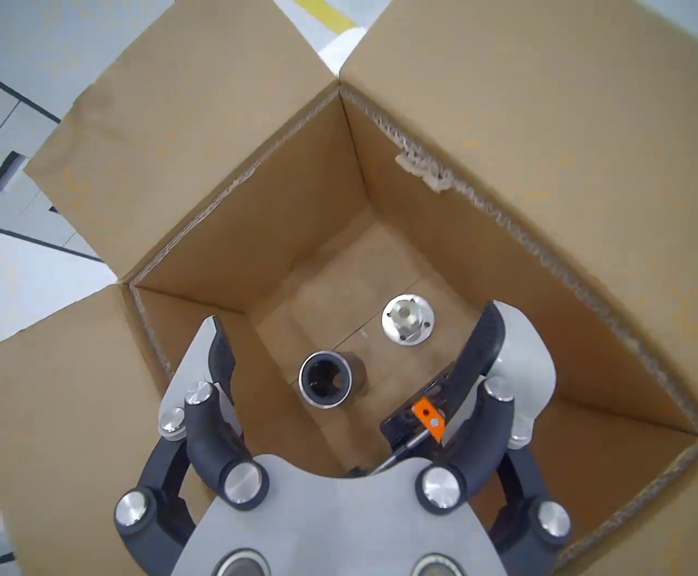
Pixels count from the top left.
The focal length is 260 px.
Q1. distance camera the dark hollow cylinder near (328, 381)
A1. 0.262 m.

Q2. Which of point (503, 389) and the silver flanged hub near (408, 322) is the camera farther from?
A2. The silver flanged hub near (408, 322).

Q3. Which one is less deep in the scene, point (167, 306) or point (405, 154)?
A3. Point (405, 154).

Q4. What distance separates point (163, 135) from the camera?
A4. 0.188 m.

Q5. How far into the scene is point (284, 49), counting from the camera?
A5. 0.177 m.

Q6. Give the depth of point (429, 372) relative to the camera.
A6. 0.280 m.

